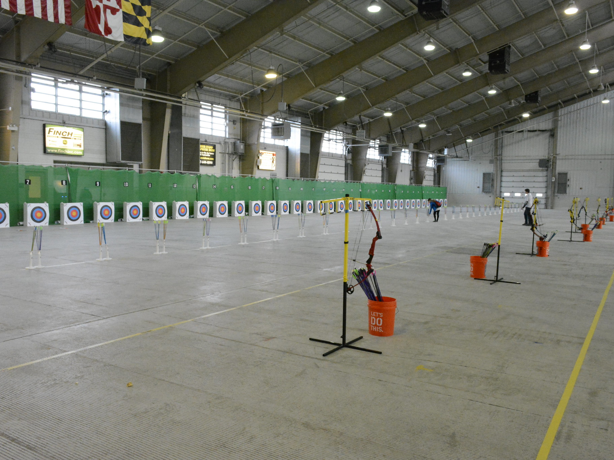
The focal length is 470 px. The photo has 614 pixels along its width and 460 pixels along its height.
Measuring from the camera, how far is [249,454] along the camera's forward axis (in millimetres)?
3269

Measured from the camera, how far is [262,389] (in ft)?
14.3

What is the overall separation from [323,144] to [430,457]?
1651 inches

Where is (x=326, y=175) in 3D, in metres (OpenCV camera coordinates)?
(1.80, -5.17, 44.49)

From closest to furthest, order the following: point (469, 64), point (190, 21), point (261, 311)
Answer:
point (261, 311), point (190, 21), point (469, 64)

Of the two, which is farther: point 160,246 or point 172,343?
point 160,246

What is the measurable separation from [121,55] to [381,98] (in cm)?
1810

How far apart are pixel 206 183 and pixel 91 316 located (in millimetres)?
23614

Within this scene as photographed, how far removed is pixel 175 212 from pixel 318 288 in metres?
20.3

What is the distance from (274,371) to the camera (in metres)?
4.79

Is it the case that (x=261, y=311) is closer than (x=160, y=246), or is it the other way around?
(x=261, y=311)

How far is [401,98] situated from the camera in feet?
132

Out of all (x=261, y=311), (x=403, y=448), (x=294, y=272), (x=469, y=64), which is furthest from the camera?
(x=469, y=64)

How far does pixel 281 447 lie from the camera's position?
3376 mm

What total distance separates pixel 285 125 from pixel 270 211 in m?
6.89

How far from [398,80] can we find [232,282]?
27578 millimetres

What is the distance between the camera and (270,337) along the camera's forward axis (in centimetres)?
596

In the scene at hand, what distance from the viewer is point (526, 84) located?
135 ft

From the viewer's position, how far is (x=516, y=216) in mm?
39564

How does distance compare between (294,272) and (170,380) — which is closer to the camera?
(170,380)

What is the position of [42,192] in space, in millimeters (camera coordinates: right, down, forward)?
(-12484, -1764, 21707)

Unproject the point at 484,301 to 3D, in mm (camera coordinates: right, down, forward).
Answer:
(3137, 1270, 8323)

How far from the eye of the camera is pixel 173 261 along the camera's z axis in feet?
39.6
